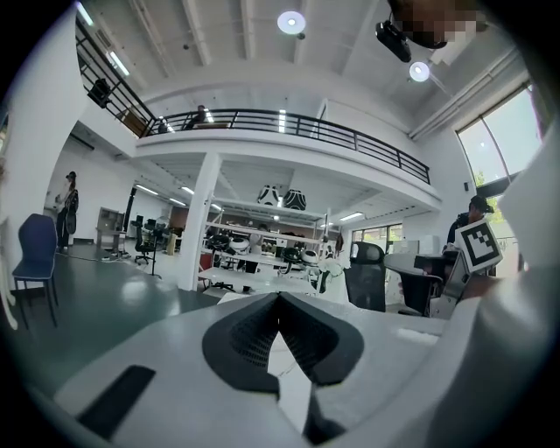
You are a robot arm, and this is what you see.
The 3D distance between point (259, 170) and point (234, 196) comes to 226 centimetres.
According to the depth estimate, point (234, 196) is 480 centimetres from the camera.
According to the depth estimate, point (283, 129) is 237 centimetres from the camera.
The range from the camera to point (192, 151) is 198 centimetres.
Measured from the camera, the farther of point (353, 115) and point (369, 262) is point (353, 115).
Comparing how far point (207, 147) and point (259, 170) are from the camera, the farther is point (259, 170).
